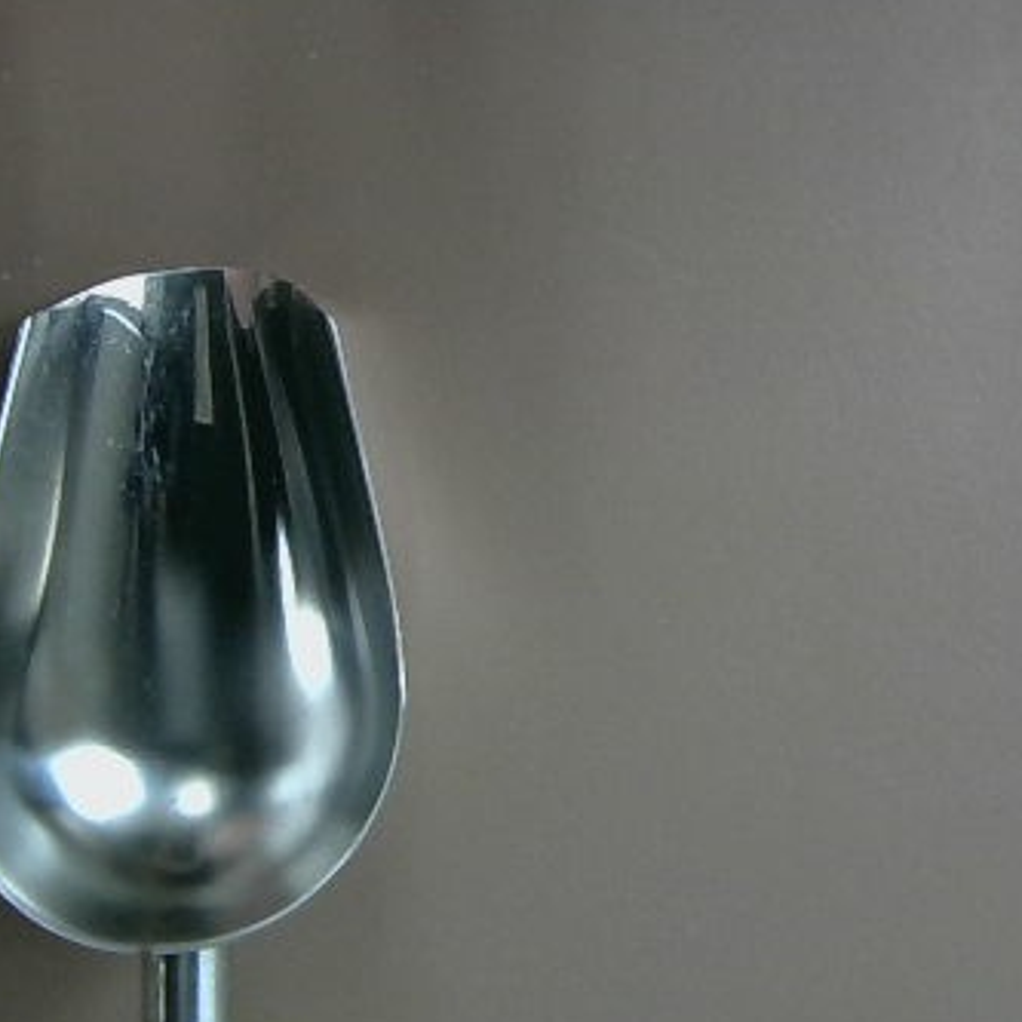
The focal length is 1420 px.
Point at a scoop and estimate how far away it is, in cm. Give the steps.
Location: (176, 673)
Endpoints: (126, 948), (252, 275)
Size in the image = √((252 - 126)² + (948 - 275)²) = 685 px
Real size ≈ 14.9 cm
Depth = focal length · real size / size in the image = 1420 · 14.9 / 685 = 30.9 cm
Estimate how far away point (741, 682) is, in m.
0.349
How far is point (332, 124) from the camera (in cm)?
34.0
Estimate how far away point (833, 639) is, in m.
0.350
